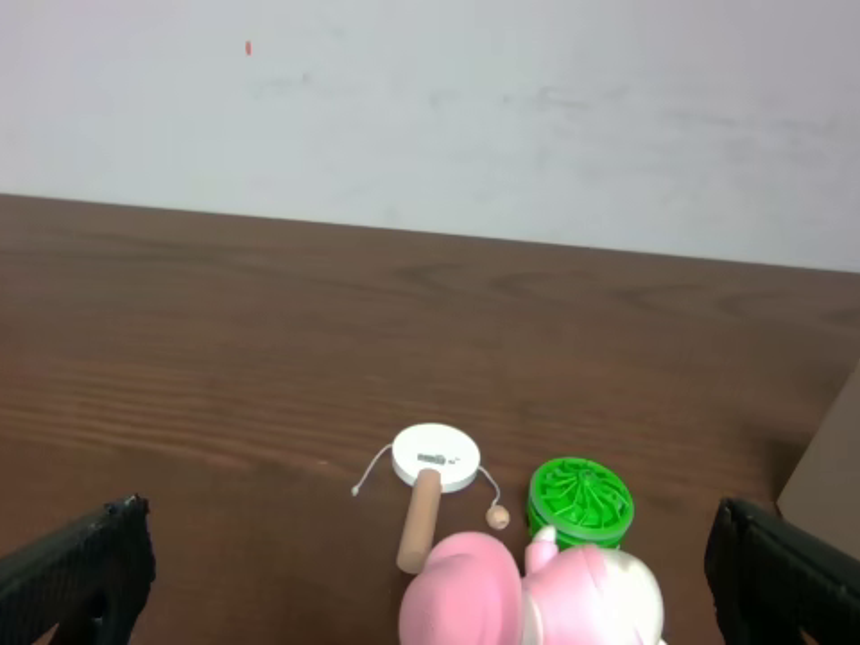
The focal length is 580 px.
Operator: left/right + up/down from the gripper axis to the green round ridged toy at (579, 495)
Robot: right 0.079m; down 0.132m
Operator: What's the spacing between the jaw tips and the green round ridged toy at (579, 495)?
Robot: 0.217m
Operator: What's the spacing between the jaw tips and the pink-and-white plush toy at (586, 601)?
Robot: 0.161m
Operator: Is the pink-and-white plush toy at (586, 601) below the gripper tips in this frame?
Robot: yes
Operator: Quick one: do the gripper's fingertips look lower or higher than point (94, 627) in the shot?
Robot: higher
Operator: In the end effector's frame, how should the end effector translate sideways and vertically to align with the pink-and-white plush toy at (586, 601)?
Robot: right 0.064m; down 0.122m
